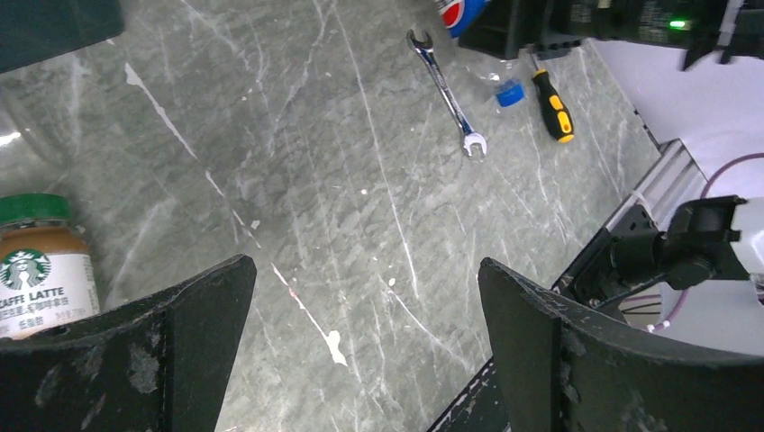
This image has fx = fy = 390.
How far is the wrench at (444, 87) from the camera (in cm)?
47.3
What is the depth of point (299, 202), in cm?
36.8
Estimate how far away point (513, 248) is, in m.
0.461
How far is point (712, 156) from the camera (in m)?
0.633
